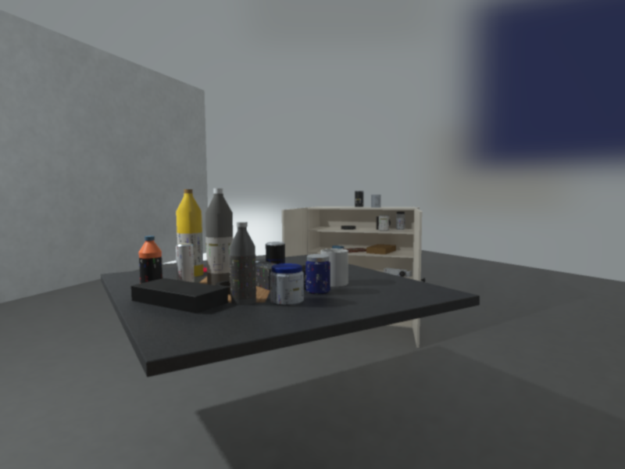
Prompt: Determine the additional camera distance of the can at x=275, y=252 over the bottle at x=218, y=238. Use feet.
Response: 0.7 feet

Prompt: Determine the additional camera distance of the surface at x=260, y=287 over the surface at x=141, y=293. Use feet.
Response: 0.6 feet

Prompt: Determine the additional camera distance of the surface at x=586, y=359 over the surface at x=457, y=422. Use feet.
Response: 2.1 feet

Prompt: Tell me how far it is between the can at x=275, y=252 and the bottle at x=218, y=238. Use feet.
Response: 0.9 feet

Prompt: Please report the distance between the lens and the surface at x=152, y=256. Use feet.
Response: 4.3 feet

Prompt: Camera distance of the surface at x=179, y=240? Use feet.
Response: 4.9 feet

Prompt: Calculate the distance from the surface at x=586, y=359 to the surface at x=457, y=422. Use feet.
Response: 3.8 feet

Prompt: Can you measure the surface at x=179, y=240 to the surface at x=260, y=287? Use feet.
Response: 1.3 feet

